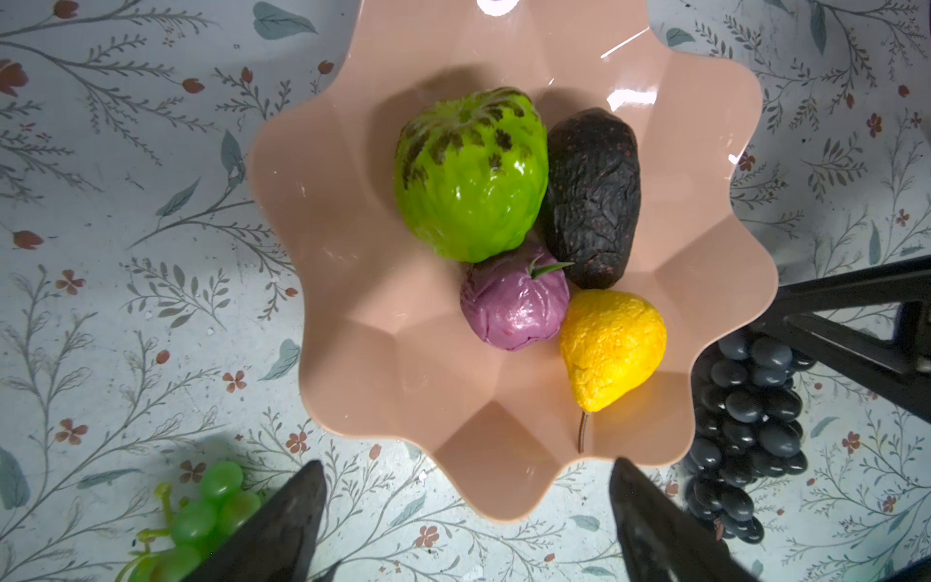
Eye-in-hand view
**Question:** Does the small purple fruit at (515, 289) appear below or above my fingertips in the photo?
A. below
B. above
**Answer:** B

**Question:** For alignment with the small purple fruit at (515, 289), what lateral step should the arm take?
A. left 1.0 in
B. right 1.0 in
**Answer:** B

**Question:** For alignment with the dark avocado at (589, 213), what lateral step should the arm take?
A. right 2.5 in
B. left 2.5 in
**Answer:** A

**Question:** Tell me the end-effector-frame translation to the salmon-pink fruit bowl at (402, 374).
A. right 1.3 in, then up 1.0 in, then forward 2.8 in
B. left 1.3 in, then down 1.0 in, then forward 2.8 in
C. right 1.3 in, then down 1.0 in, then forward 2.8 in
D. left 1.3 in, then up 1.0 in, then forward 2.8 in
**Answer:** B

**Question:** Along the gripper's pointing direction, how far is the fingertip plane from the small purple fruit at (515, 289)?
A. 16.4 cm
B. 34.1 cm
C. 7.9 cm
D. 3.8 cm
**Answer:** C

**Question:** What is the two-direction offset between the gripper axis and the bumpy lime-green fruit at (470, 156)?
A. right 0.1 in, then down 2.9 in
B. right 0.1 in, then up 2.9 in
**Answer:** B

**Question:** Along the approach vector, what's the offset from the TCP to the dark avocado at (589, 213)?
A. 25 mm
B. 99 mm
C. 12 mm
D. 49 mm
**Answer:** B

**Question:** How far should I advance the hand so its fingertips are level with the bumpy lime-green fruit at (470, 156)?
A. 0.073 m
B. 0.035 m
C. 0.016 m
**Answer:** A

